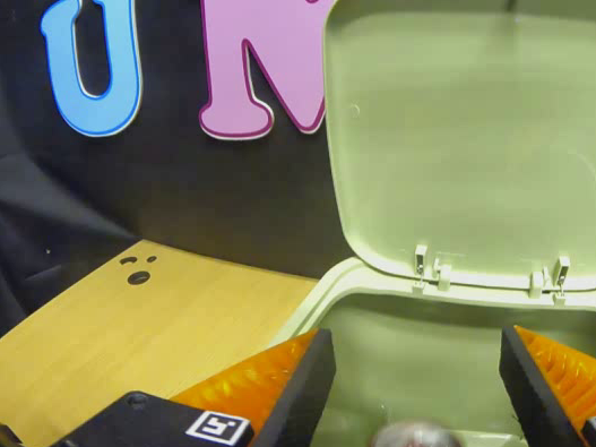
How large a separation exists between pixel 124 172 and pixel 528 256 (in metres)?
0.671

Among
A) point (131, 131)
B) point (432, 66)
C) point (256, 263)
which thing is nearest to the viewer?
point (432, 66)

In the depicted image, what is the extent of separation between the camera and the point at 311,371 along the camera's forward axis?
11.9 cm

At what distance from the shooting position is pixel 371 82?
167 millimetres

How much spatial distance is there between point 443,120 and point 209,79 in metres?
0.356

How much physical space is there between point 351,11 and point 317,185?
1.061ft

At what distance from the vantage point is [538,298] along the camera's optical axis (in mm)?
175

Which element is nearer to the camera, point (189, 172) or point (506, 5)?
point (506, 5)

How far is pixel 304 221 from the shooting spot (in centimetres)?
52.9

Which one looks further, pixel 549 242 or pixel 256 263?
pixel 256 263

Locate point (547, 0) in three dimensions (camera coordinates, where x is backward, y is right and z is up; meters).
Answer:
(-0.101, 0.101, 0.111)

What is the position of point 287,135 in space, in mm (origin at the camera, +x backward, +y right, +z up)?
(-432, -16, 119)

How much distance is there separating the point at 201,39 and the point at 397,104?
34.1 cm

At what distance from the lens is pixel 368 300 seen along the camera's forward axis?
0.749ft

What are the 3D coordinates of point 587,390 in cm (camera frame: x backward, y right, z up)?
(-7.2, 7.8, -6.2)

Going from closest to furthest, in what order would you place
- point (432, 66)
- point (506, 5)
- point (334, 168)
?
point (506, 5) < point (432, 66) < point (334, 168)

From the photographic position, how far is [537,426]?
0.075 meters

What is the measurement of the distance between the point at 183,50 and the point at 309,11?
0.619ft

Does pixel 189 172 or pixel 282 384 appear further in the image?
pixel 189 172

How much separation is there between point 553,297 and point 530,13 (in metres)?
0.177

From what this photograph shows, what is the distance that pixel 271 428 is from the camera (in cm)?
8.4

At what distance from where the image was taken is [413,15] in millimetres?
137

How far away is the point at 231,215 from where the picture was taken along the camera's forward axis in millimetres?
599
